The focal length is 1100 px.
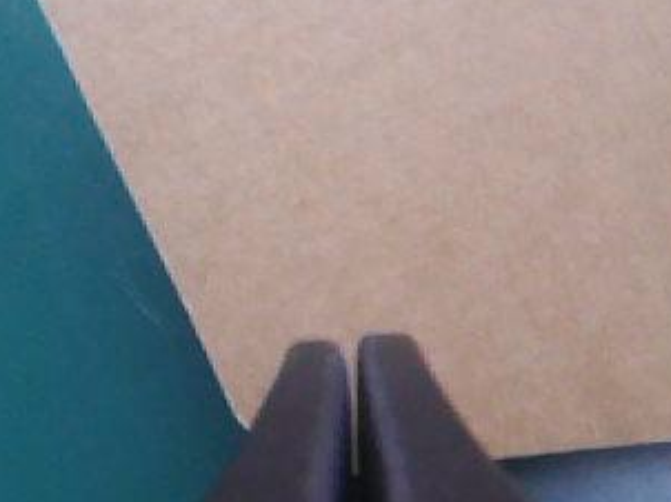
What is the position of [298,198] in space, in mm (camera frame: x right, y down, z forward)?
(-6, -9, 179)

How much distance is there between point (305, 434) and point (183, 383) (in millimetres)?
129

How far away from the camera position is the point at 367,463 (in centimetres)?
9.9

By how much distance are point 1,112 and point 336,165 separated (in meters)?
0.09

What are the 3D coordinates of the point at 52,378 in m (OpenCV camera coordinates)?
(-0.056, 0.025, 0.224)

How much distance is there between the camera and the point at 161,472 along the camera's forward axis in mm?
219

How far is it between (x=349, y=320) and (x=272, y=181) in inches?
1.03

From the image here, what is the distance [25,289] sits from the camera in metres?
0.23

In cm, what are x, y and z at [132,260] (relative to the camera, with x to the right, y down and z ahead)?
(-4.1, 0.2, 22.6)

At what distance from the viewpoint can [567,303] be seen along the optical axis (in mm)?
173

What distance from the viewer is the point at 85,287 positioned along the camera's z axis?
0.741ft

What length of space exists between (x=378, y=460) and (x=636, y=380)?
0.09m

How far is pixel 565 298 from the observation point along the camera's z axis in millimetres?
173

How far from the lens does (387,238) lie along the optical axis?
177mm

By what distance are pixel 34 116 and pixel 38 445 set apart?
67mm

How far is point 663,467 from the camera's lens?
207 millimetres

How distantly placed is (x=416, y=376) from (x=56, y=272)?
0.14m

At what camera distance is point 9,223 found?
230 mm
